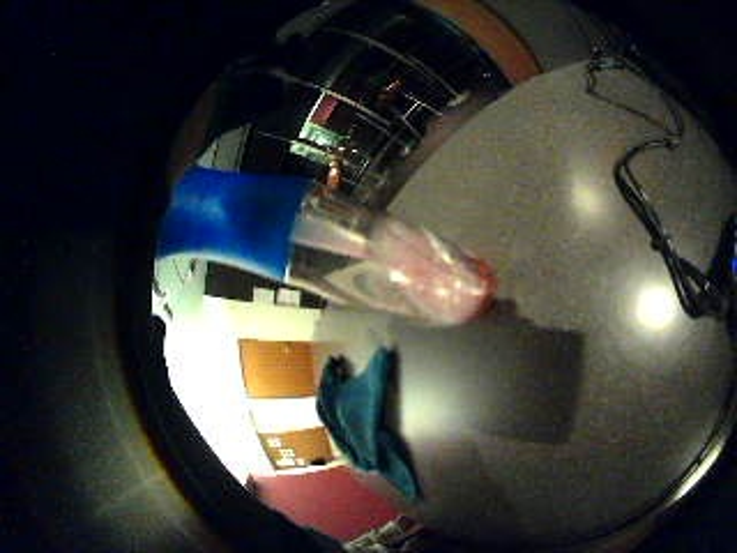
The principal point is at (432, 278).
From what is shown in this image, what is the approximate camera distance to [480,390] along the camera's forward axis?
0.172m

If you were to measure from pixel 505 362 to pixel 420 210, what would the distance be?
24.6cm

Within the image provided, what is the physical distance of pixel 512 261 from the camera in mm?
177

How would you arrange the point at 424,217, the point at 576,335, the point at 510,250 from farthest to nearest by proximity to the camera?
1. the point at 424,217
2. the point at 510,250
3. the point at 576,335

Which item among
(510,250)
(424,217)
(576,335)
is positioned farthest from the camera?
(424,217)

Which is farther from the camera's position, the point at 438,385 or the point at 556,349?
the point at 438,385

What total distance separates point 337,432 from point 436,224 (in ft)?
1.659

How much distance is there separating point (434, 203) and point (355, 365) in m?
0.358

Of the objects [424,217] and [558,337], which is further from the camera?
[424,217]

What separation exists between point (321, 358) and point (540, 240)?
0.704 meters

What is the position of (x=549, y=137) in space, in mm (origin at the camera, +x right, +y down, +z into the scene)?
(142, -172, 156)

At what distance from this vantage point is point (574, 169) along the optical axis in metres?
0.136

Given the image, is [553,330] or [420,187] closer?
[553,330]

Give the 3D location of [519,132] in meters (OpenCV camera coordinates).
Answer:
(0.117, -0.196, 0.184)

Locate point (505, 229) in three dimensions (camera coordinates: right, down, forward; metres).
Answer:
(0.078, -0.053, 0.187)

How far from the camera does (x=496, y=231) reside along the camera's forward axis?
19.4 cm

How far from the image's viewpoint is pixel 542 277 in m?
0.154

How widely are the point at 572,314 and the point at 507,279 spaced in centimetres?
7.2

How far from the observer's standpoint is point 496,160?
0.671 ft

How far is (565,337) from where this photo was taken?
12.9 cm

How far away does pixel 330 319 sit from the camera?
20.42 inches

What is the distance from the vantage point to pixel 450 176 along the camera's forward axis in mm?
256

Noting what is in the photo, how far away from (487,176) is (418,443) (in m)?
0.386
